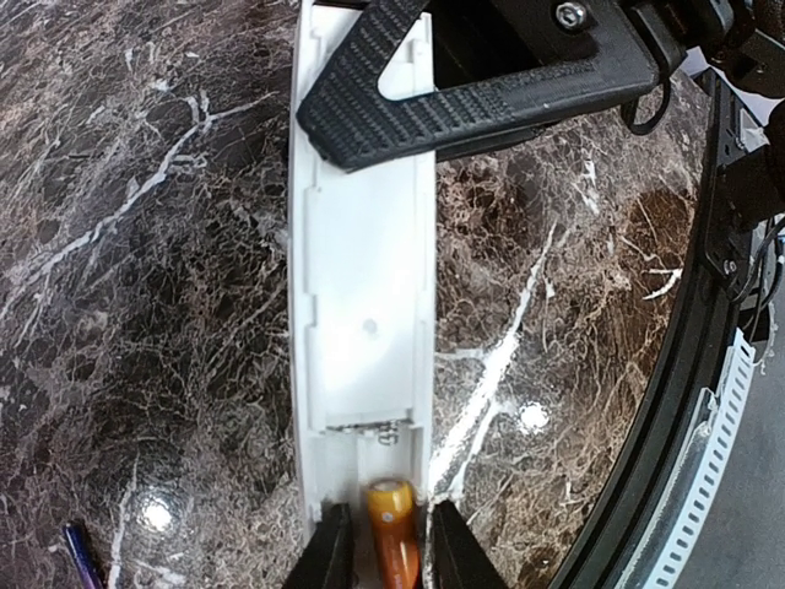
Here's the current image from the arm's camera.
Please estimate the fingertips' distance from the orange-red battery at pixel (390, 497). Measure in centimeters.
About 1.3 cm from the orange-red battery.
